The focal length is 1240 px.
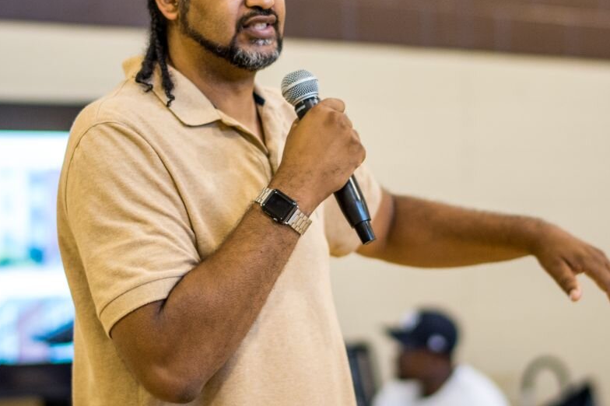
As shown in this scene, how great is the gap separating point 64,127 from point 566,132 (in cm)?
234

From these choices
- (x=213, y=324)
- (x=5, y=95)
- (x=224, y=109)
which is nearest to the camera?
(x=213, y=324)

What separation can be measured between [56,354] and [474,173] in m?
1.99

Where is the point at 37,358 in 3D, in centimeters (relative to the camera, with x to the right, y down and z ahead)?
(-81, 47, 384)

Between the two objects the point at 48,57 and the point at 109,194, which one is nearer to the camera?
the point at 109,194

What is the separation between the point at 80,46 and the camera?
171 inches

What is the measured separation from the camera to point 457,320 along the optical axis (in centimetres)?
504

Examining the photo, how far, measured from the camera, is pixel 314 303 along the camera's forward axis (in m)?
1.62

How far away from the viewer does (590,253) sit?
1789mm

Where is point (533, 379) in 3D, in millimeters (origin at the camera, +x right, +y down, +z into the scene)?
(950, 732, 5186)

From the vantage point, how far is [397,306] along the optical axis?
4.88 metres

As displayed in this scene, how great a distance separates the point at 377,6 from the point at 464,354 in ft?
4.74

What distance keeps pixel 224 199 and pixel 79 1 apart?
117 inches

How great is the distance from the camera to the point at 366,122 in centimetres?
483

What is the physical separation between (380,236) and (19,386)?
2.12 metres

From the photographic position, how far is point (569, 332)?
17.4 ft

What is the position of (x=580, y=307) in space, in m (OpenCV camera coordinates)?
(1.18, 0.45, 5.34)

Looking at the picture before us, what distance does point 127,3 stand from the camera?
4.48 metres

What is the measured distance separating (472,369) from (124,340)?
3738 millimetres

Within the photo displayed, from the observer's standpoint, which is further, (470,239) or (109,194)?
(470,239)

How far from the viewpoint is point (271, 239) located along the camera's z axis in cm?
146

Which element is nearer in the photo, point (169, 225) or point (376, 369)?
point (169, 225)

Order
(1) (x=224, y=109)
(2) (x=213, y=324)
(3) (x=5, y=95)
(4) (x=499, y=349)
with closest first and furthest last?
(2) (x=213, y=324), (1) (x=224, y=109), (3) (x=5, y=95), (4) (x=499, y=349)
